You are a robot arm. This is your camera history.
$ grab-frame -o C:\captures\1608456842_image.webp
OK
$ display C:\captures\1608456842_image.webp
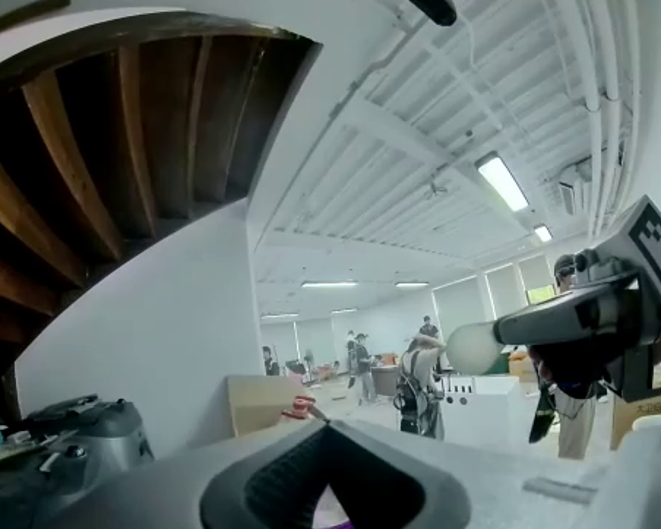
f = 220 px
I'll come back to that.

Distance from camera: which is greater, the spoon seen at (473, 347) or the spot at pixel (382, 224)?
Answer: The spot at pixel (382, 224)
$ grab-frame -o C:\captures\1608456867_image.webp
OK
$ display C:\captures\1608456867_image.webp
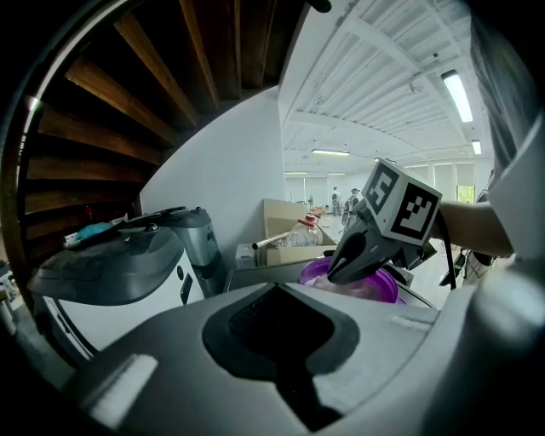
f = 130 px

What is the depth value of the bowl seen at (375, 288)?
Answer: 0.18m
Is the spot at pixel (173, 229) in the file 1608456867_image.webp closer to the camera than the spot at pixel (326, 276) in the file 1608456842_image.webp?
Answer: Yes
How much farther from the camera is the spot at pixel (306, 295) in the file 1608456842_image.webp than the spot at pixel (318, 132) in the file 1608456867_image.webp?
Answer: 2.31m
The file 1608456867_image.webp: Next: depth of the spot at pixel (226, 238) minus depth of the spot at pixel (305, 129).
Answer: -0.99m
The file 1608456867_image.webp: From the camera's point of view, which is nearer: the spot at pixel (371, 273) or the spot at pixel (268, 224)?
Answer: The spot at pixel (371, 273)
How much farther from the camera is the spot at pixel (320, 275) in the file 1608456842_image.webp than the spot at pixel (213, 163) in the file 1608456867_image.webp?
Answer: 2.99m
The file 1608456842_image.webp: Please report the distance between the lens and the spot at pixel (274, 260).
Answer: 3.31m
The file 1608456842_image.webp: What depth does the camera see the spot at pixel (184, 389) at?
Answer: 1.07m
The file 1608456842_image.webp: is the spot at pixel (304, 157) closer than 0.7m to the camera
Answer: No
